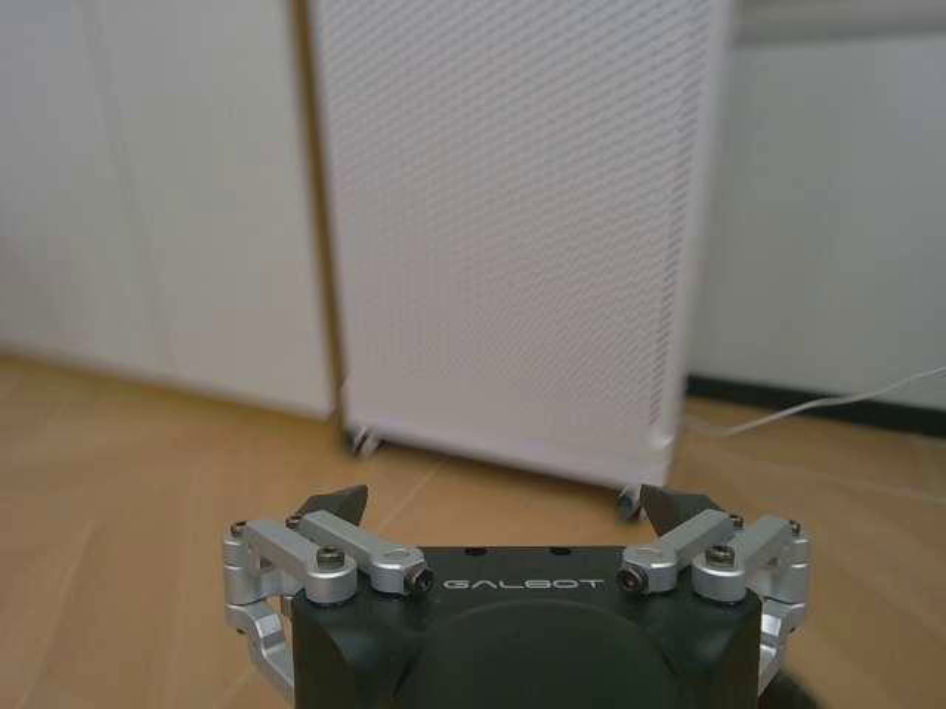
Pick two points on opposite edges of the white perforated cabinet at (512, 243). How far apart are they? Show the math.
Physical size: about 48.9 cm
Edges: (334, 243), (698, 243)
Size in pixels = 698 - 334 = 364 px
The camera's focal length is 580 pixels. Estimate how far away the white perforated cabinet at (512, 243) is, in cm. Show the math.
Distance = focal length * physical size / size in pixels = 580 * 48.9 / 364 = 77.9 cm
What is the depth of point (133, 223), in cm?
95.4
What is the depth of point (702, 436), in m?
1.069
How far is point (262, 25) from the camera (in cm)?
75.3
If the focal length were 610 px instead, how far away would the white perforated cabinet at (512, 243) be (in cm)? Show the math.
Distance = focal length * physical size / size in pixels = 610 * 48.9 / 364 = 81.9 cm
